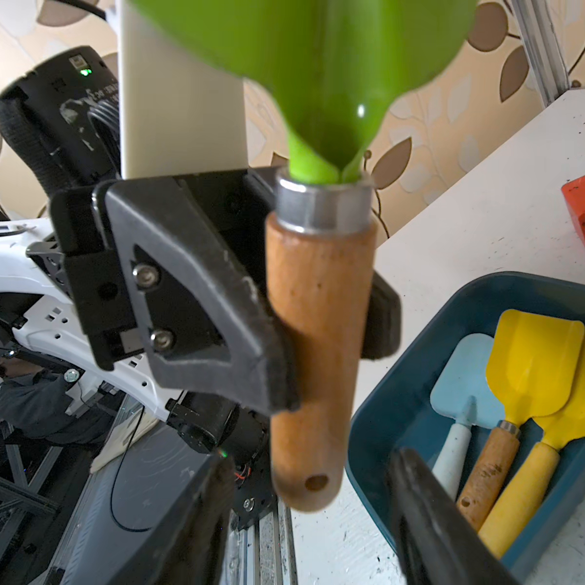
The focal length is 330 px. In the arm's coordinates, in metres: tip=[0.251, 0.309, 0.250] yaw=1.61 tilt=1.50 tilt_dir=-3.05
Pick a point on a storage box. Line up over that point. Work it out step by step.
Storage box: at (395, 419)
Spot straight below the gripper: (305, 472)
Offset right in the picture: about -0.044 m (measured in the arm's xy plane; from this camera angle, the point appears right of the landing spot)
Offset up in the picture: about 0.168 m
Picture right, in the arm's axes = (cos(yaw), sin(yaw)) = (cos(1.61), sin(1.61)) = (-0.039, 0.999)
Picture up, in the arm's axes = (-sin(yaw), cos(yaw)) = (-0.999, -0.039)
Move = offset right * picture right + offset up * picture up = -0.044 * (-0.039, 0.999) + 0.168 * (-0.999, -0.039) = (-0.166, -0.051) m
Goal = tip + move = (0.251, 0.309) + (-0.166, -0.051) = (0.085, 0.258) m
Distance to move = sqrt((-0.166)^2 + (-0.051)^2) = 0.174 m
Lined up already (within 0.02 m)? 0.174 >= 0.02, so no
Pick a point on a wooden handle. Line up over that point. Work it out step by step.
Wooden handle: at (489, 472)
Spot straight below the gripper: (305, 472)
Offset right in the picture: about 0.019 m
Offset up in the picture: about 0.093 m
Picture right, in the arm's axes = (cos(yaw), sin(yaw)) = (cos(1.61), sin(1.61)) = (-0.039, 0.999)
Picture up, in the arm's axes = (-sin(yaw), cos(yaw)) = (-0.999, -0.039)
Move = offset right * picture right + offset up * picture up = 0.019 * (-0.039, 0.999) + 0.093 * (-0.999, -0.039) = (-0.094, 0.015) m
Goal = tip + move = (0.251, 0.309) + (-0.094, 0.015) = (0.157, 0.324) m
Distance to move = sqrt((-0.094)^2 + 0.015^2) = 0.095 m
Lined up already (within 0.02 m)? 0.095 >= 0.02, so no
